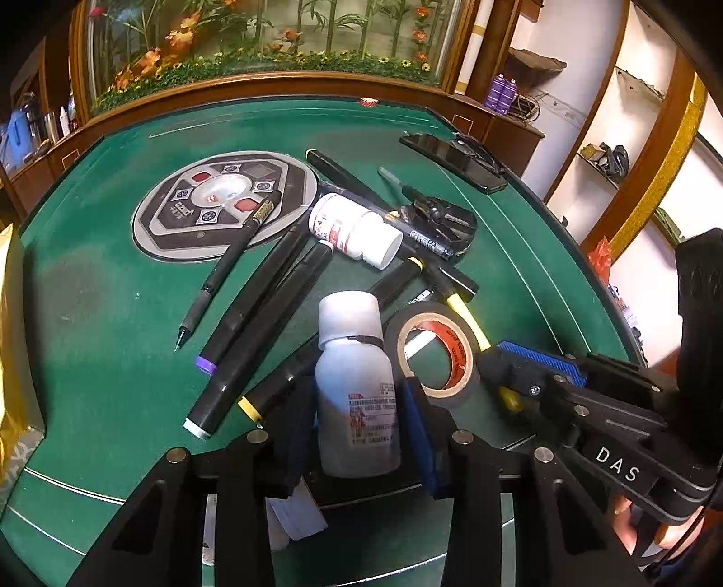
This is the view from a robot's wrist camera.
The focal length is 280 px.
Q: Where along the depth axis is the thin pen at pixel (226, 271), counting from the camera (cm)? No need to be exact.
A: 17 cm
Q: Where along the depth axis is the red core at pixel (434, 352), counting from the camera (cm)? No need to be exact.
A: 16 cm
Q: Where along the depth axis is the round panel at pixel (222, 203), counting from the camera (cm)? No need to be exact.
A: 22 cm
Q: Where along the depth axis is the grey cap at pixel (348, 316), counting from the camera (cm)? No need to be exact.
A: 12 cm
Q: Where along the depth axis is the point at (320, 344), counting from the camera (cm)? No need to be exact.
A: 12 cm
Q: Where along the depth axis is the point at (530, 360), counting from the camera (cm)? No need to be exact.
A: 12 cm
